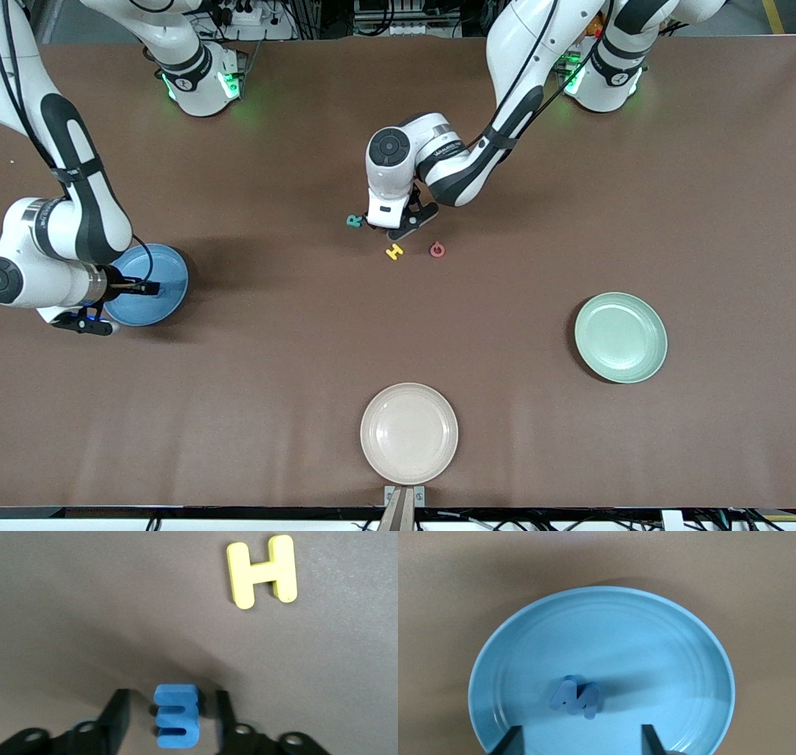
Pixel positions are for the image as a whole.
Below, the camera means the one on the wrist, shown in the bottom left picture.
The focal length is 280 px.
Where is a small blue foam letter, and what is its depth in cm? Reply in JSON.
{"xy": [175, 716], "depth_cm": 15.0}
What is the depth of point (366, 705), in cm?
15.1
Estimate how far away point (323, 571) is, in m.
0.14
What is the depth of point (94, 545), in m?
0.14
